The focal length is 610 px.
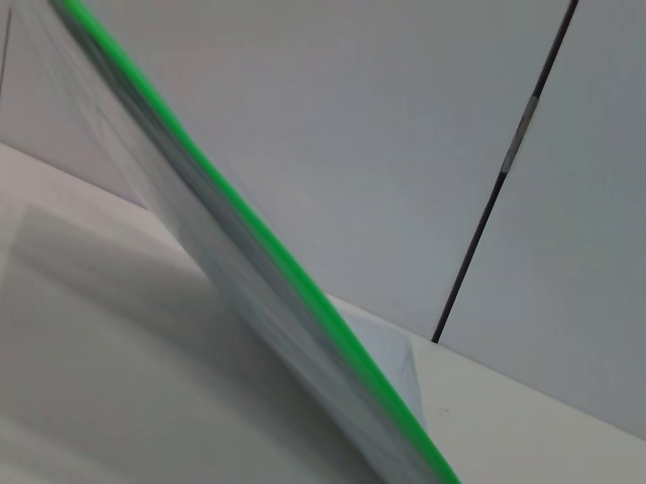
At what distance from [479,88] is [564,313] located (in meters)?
0.143

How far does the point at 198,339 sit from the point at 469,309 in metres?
0.171

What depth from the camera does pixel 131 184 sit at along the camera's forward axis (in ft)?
1.580

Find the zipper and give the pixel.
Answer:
(253,232)

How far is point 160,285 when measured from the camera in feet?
1.223

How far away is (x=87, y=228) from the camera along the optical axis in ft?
1.370

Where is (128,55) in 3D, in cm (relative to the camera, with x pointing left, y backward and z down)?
(14.4, -44.3, -13.5)

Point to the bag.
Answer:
(243, 304)

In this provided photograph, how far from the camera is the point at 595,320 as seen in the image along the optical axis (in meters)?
0.364

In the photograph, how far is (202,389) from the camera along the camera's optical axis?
11.33 inches

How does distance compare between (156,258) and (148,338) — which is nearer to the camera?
(148,338)

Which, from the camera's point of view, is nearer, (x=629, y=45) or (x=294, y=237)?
(x=629, y=45)

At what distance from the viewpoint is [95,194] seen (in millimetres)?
482

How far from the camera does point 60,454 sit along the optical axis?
0.225 meters

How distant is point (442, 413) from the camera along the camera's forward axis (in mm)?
325

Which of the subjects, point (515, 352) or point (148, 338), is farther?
point (515, 352)

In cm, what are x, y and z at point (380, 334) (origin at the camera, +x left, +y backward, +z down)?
(-3.2, -39.2, 5.8)

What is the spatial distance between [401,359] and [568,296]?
0.348 feet

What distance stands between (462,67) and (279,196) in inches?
5.86
